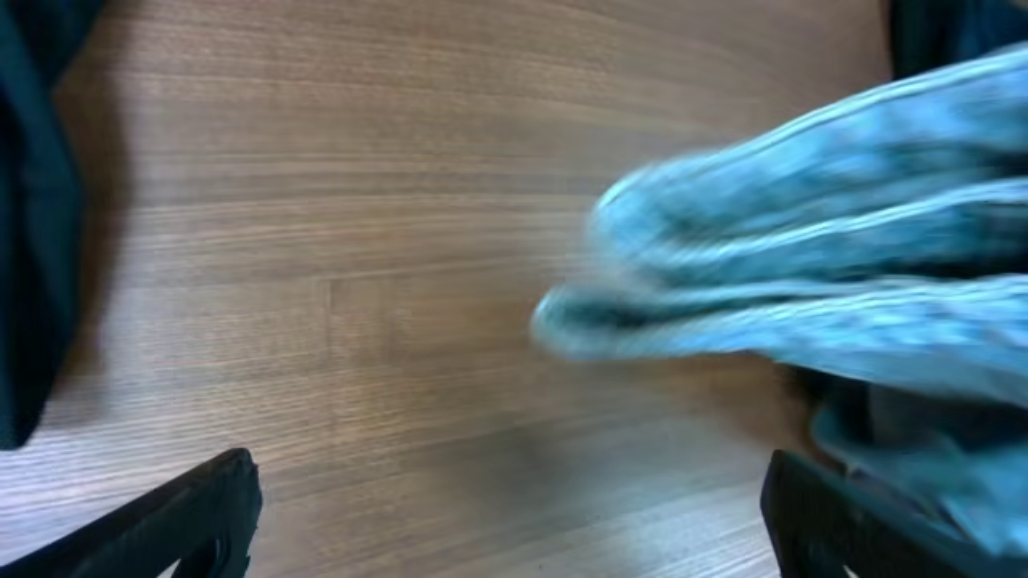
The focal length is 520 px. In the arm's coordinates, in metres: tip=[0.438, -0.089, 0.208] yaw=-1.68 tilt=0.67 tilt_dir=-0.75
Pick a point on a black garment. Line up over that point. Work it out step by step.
Black garment: pixel (44, 24)
Spot straight below the gripper: (346, 370)
Gap right in the picture: about -0.131 m
Gap up in the picture: about 0.149 m
Picture right, in the arm's axes = (cos(yaw), sin(yaw)) = (cos(-1.68), sin(-1.68)) = (-0.109, -0.994)
Picture up, in the arm's axes = (-sin(yaw), cos(yaw)) = (0.994, -0.109)
Move = gap right * picture right + gap up * picture up = -0.131 * (-0.109, -0.994) + 0.149 * (0.994, -0.109) = (0.162, 0.114) m
New position = tip + move = (0.438, -0.089) + (0.162, 0.114) = (0.600, 0.025) m
Distance to move = sqrt(0.162^2 + 0.114^2) = 0.198 m
Lined up already (within 0.02 m)? 0.198 >= 0.02, so no
